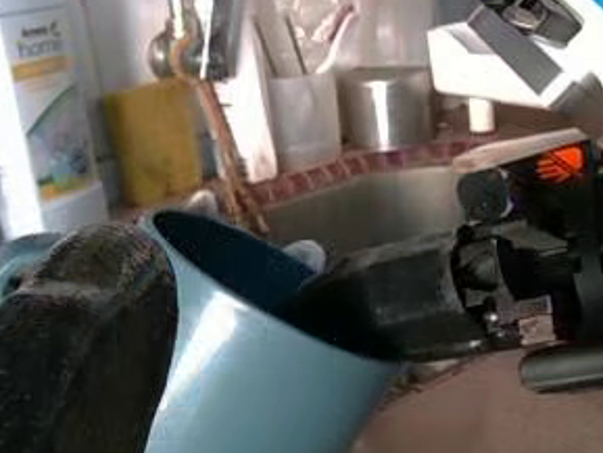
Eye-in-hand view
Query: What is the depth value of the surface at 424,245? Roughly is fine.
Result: 22 centimeters
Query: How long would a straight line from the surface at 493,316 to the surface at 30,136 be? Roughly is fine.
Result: 42 centimeters
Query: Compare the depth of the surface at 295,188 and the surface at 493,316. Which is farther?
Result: the surface at 295,188
